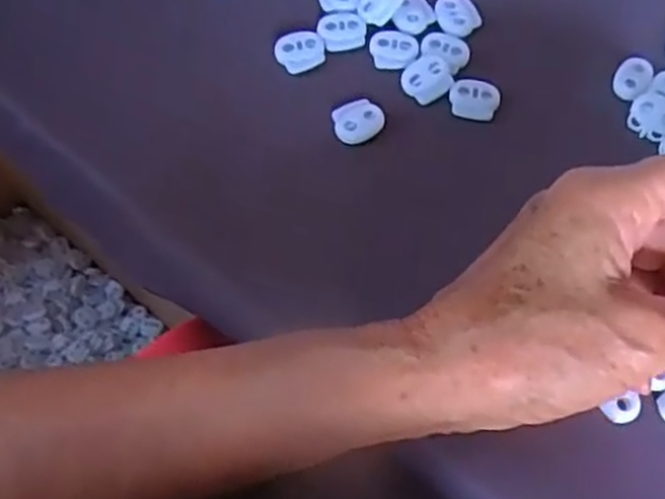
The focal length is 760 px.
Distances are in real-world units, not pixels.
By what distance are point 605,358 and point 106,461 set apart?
0.151 meters

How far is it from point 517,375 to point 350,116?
0.158 metres

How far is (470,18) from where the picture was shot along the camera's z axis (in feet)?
1.159

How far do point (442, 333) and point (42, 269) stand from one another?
0.667 metres

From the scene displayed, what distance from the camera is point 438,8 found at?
356 mm

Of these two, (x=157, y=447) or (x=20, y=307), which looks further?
(x=20, y=307)

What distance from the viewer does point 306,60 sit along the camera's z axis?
1.134 ft

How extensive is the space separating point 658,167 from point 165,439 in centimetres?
17.5

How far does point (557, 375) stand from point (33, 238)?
73.3 centimetres

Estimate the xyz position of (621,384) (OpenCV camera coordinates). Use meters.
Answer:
(0.085, 0.040, 0.219)

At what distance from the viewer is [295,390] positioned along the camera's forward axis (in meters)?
0.223

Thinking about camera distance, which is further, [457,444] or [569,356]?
[457,444]

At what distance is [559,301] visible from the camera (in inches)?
8.62

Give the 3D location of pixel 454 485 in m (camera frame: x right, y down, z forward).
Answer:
(0.046, 0.089, 0.285)

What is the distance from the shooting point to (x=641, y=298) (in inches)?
8.79

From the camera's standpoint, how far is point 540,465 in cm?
28.8

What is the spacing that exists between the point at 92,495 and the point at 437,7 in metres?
0.255

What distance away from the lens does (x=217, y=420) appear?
22.7cm

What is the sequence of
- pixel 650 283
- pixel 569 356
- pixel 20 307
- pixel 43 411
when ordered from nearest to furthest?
1. pixel 569 356
2. pixel 43 411
3. pixel 650 283
4. pixel 20 307

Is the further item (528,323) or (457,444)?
(457,444)

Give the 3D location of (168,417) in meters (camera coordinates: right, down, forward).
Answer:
(-0.050, 0.051, 0.232)

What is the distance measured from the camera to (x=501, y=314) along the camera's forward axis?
21.8 cm

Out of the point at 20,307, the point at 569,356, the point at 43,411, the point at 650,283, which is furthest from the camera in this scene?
the point at 20,307
